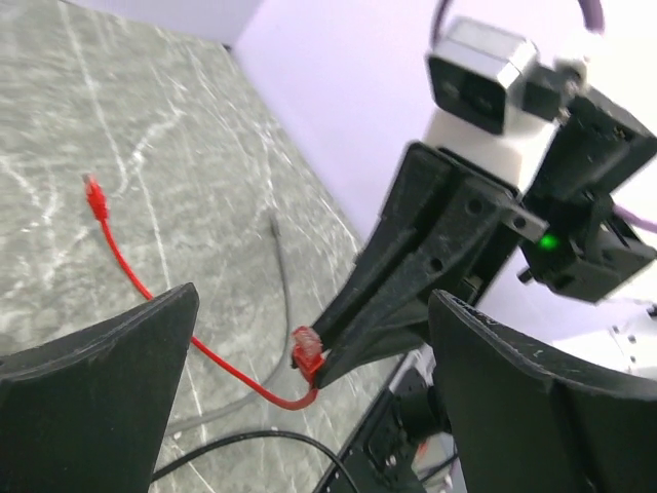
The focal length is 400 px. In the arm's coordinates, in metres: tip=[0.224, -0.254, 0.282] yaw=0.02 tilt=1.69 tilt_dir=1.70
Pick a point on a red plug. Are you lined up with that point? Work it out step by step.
Red plug: pixel (97, 200)
Going straight down, the gripper lands at: (68, 484)
Gap right in the picture ~ -0.095 m (as if seen from straight overhead; perspective puts the point's pixel right of the landing spot)
Gap up in the picture ~ 0.248 m
Picture right, in the arm's axes = (cos(yaw), sin(yaw)) = (cos(0.02), sin(0.02)) = (1.000, 0.020)
Picture up, in the arm's axes = (-sin(yaw), cos(yaw)) = (-0.020, 1.000)
Move = gap right * picture right + gap up * picture up = -0.095 * (1.000, 0.020) + 0.248 * (-0.020, 1.000) = (-0.100, 0.246) m
Target = tip + move = (0.224, -0.254) + (-0.100, 0.246) = (0.124, -0.008) m
Distance to move = sqrt((-0.100)**2 + 0.246**2) = 0.266 m
Lined up (within 0.02 m)? 0.266 >= 0.02, so no
